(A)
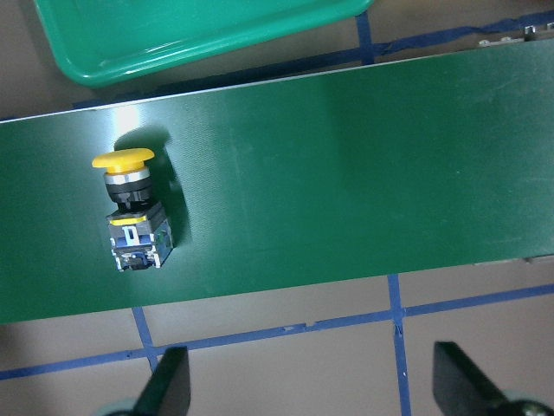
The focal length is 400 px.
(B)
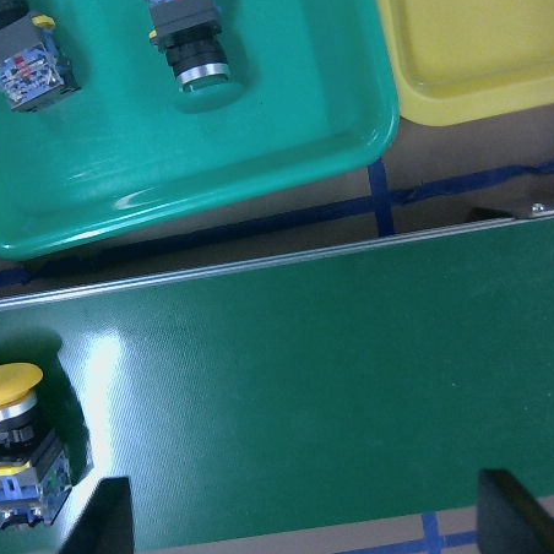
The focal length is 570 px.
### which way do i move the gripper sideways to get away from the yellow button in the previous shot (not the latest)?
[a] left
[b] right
[b] right

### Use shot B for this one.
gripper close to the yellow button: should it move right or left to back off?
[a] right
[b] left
[a] right

